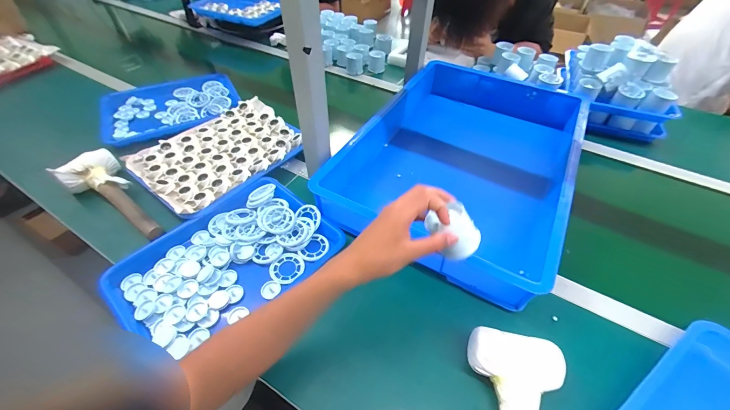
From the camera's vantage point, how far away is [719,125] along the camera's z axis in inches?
36.95

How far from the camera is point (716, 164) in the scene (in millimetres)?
963

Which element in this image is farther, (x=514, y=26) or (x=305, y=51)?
(x=514, y=26)

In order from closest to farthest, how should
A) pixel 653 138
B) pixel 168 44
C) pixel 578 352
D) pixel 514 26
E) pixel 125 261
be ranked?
pixel 578 352, pixel 125 261, pixel 653 138, pixel 514 26, pixel 168 44

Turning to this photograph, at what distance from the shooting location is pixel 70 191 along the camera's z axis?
65.8cm

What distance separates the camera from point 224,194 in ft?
2.062

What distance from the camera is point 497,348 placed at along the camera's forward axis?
41.8 centimetres

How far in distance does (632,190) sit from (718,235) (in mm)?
346

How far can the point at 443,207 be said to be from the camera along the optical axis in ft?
1.216

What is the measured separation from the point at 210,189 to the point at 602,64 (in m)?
0.991

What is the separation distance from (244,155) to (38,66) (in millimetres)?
1100

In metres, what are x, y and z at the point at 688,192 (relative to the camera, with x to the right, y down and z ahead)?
(1.254, -0.049, 1.215)

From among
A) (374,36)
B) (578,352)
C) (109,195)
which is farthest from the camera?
(374,36)

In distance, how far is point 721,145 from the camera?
94.6 cm

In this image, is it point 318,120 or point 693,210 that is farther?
point 693,210

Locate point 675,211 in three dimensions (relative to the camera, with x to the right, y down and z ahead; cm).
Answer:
(122.9, 2.7, 124.1)

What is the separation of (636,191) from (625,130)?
0.618m

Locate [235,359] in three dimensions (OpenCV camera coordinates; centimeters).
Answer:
(-14.9, 17.8, 36.2)

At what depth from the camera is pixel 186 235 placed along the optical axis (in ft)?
1.883

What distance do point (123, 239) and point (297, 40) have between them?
0.650 metres

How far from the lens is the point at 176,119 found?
832 mm

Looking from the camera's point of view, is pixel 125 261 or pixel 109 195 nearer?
pixel 125 261

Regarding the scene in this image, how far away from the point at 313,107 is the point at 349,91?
0.570 m
